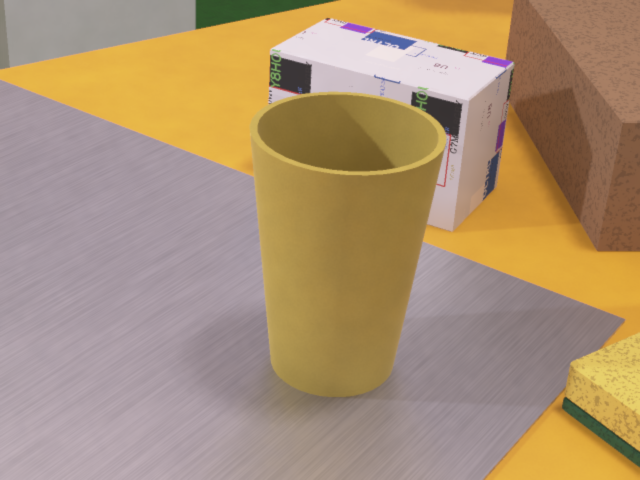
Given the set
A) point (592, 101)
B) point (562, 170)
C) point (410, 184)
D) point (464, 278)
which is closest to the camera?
point (410, 184)

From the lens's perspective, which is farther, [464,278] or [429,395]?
[464,278]

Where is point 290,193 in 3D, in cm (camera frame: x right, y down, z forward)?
(-1.1, -1.7, 42.5)

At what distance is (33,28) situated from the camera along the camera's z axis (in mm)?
2118

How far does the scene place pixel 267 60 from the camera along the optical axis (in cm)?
80.5

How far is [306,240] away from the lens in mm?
433

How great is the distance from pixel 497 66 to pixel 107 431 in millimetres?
290

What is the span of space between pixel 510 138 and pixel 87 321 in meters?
0.314

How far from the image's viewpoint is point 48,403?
463 millimetres

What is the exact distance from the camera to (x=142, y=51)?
807 mm

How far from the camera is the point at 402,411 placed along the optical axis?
1.545ft

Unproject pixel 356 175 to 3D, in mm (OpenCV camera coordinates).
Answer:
(13, -23, 412)

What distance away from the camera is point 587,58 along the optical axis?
63.1cm

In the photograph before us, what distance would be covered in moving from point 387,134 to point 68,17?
1.789 metres

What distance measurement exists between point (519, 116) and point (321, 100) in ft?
0.960

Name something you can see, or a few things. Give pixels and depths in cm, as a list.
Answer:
- cup (341, 231): 42.7 cm

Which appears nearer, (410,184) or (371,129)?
(410,184)

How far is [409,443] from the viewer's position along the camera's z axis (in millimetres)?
454
